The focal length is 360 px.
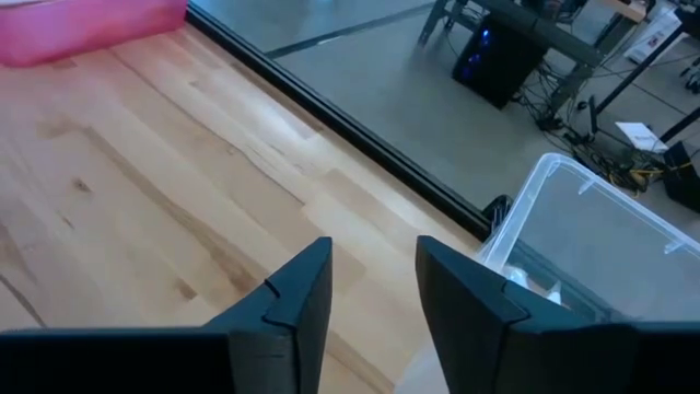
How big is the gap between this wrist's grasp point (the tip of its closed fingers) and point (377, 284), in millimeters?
258

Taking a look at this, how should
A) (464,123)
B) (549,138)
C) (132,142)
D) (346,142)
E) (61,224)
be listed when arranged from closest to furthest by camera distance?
1. (61,224)
2. (132,142)
3. (346,142)
4. (464,123)
5. (549,138)

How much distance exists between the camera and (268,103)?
19.07 inches

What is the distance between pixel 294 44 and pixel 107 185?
213.9 cm

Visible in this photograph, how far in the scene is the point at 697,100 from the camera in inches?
141.33

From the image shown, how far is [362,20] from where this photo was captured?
2.790 metres

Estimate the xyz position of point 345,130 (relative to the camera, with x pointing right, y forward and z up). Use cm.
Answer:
(-0.4, 48.1, 8.5)

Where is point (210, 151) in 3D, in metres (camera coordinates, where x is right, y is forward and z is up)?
(-0.155, 0.400, 0.047)

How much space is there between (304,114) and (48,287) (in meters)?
0.334

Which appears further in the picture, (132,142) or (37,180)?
(132,142)

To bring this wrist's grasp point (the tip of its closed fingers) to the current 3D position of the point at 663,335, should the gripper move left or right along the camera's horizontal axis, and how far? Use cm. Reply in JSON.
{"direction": "right", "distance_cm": 2.1}

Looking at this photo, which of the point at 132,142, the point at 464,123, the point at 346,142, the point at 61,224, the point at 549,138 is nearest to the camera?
the point at 61,224

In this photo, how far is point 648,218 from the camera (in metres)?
0.306

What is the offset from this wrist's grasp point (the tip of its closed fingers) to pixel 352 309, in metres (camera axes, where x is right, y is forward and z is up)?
(-0.006, 0.221, -0.089)

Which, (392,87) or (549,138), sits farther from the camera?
(549,138)

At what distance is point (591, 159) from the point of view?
2.490 metres

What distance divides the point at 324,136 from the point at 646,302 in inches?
15.54

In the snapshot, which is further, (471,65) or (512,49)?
(471,65)

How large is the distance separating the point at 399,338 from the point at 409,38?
113.87 inches

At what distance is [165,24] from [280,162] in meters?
0.288

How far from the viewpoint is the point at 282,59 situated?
2097 millimetres

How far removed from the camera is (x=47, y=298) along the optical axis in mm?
261

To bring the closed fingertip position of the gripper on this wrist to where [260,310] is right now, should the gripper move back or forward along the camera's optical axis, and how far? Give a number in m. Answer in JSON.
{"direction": "back", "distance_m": 0.046}

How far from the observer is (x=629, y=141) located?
2597 millimetres

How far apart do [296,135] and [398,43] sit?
8.358 feet

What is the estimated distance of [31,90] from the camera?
377 millimetres

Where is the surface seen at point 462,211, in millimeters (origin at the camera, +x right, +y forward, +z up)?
(141, 441, -23)
